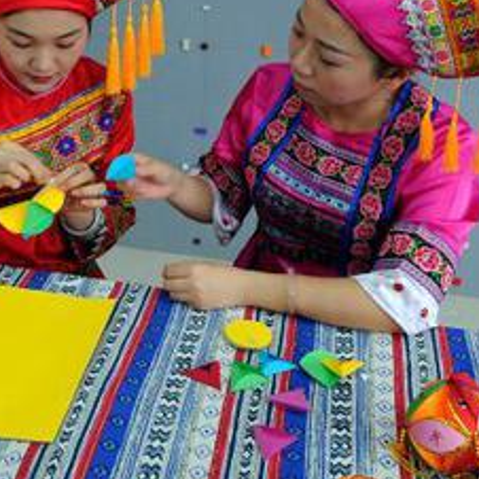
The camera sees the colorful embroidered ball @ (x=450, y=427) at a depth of 1.09 metres.
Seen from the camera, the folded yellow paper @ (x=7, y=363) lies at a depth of 1.27 metres.
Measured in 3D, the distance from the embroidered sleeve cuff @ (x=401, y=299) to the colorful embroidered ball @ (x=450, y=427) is 0.24 metres.
